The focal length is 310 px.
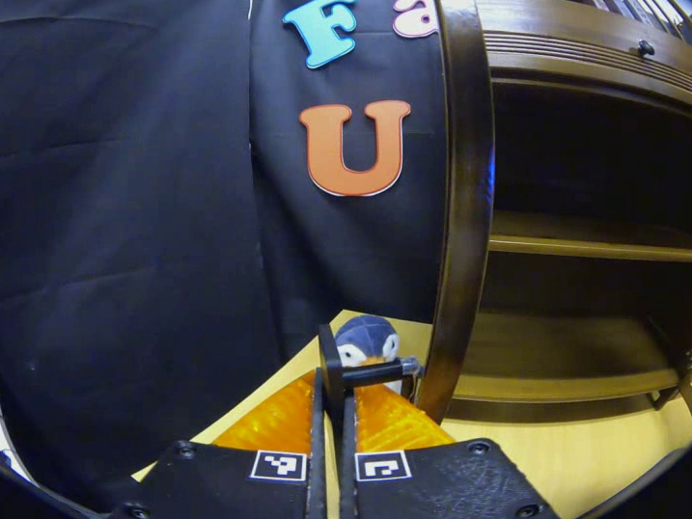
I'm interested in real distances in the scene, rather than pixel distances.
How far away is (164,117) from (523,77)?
2.420 ft

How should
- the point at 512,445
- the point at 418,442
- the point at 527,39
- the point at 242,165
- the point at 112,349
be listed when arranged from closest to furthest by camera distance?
the point at 418,442 < the point at 527,39 < the point at 512,445 < the point at 112,349 < the point at 242,165

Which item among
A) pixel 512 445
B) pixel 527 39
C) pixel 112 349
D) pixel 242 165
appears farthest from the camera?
pixel 242 165

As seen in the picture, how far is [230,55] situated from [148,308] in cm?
81.6

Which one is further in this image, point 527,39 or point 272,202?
point 272,202

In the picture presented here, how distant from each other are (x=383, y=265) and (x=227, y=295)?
1.538 feet

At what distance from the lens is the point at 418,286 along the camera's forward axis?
0.907m

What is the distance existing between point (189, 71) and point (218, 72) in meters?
0.093

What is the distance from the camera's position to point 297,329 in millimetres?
1101

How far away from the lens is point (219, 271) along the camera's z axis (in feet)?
2.621

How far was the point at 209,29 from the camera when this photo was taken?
0.570m

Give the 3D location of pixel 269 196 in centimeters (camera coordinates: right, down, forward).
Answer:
(-23.8, -22.2, 92.2)

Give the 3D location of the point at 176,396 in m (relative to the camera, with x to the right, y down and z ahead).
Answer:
(-0.480, 0.461, 0.711)

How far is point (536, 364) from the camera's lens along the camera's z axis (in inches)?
18.09

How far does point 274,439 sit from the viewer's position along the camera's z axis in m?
0.082

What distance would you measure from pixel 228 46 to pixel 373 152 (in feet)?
1.873

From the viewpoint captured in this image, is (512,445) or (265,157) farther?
(265,157)

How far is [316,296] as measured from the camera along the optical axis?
41.44 inches

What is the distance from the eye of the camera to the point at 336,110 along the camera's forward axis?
2.548ft

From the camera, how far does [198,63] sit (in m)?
0.590

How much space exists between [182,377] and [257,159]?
2.528 feet

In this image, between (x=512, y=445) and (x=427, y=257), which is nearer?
(x=512, y=445)

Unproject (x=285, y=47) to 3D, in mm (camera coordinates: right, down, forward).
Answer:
(-188, -744, 735)
